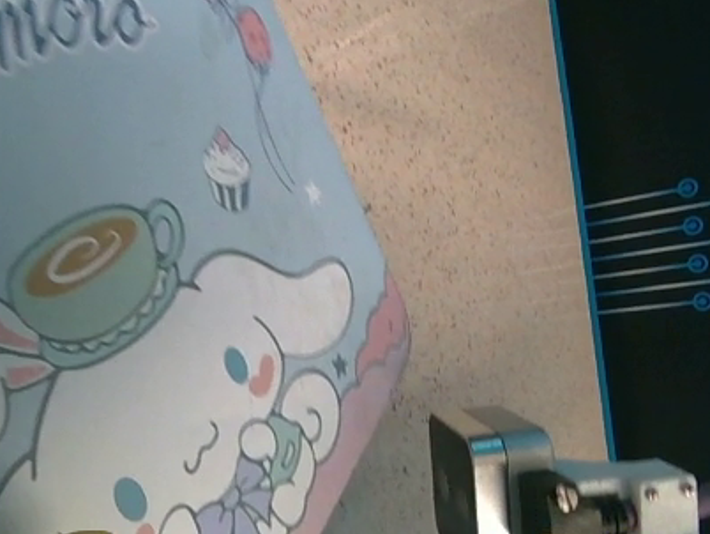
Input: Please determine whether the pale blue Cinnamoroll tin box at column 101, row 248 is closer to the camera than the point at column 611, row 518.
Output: Yes
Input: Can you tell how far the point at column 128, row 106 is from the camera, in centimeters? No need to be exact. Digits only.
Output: 12
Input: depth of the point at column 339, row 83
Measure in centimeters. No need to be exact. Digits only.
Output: 34
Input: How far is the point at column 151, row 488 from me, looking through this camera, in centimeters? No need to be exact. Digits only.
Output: 11
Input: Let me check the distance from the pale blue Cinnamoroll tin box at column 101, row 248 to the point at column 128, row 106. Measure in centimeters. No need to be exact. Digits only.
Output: 3
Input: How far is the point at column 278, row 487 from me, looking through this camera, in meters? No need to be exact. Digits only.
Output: 0.14
